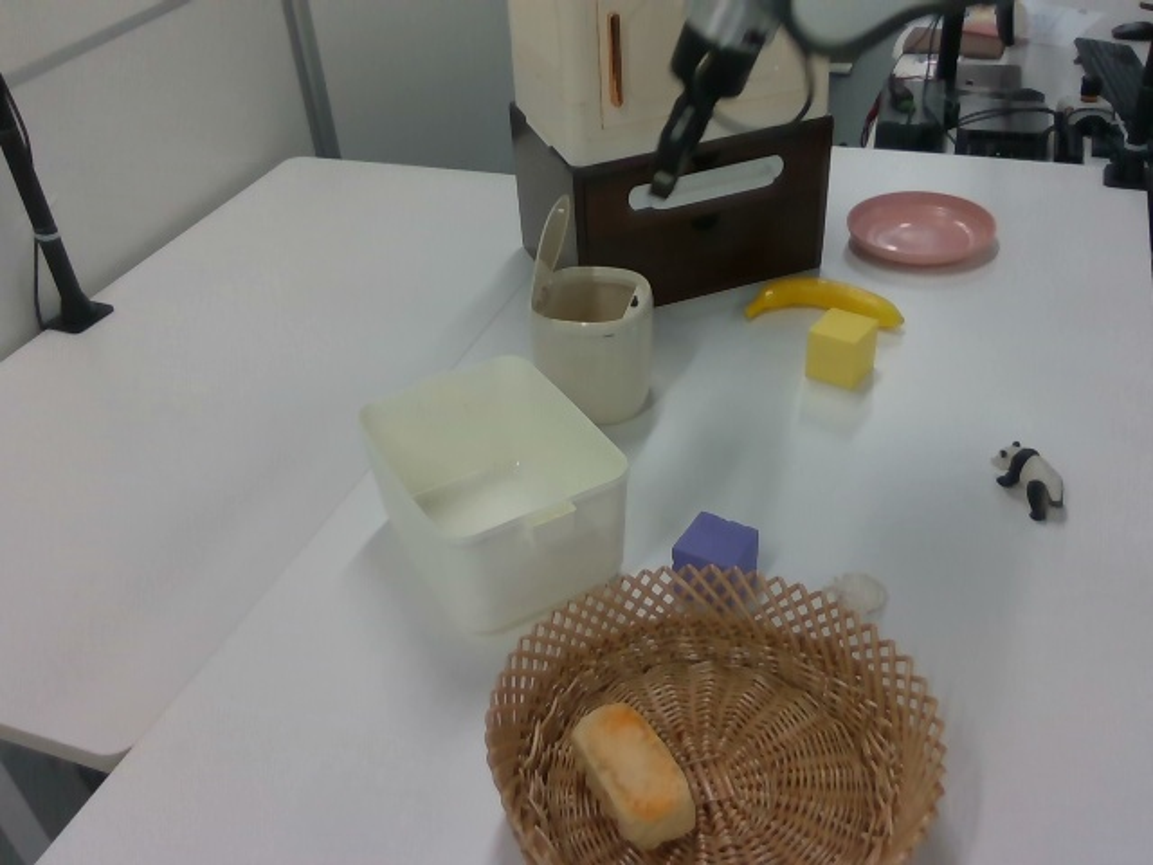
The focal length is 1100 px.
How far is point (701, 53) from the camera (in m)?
0.99
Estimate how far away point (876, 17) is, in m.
0.83
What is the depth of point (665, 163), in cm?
106.1
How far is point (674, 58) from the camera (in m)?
1.02
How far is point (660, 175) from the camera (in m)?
1.09
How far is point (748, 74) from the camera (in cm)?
101.3
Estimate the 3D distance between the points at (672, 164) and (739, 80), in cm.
10.1
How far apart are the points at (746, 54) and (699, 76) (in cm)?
4.5
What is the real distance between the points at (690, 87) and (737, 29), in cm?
7.1
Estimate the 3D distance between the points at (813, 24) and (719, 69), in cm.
15.8
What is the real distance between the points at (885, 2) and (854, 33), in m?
0.03
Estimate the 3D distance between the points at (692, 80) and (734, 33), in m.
0.06
